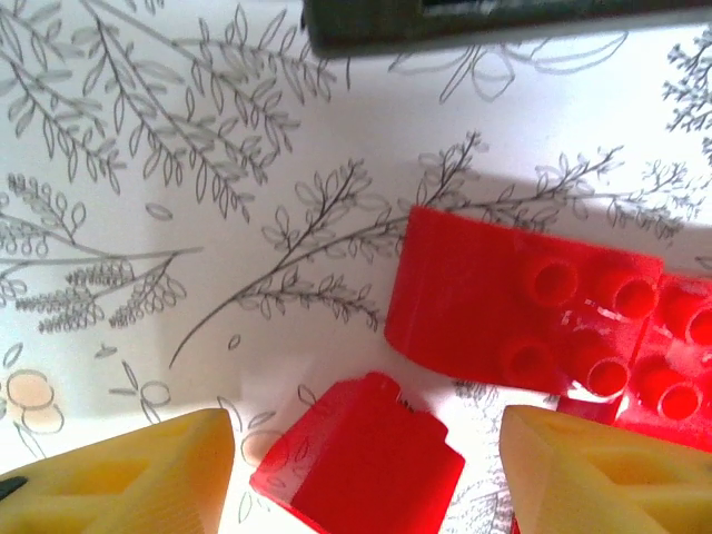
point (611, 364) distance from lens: 8.4 centimetres
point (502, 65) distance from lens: 9.1 centimetres
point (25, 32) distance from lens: 8.5 centimetres
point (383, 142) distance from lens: 9.3 centimetres
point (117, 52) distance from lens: 8.7 centimetres
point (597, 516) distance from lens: 5.8 centimetres
